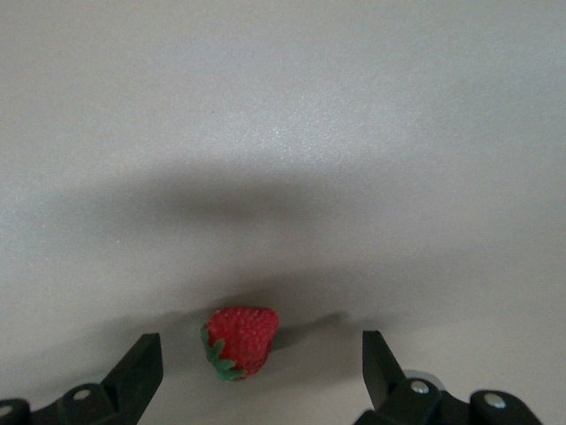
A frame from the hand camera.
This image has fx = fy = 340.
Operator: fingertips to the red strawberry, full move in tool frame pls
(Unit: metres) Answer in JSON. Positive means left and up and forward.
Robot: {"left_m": 0.010, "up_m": 0.007, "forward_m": -0.010}
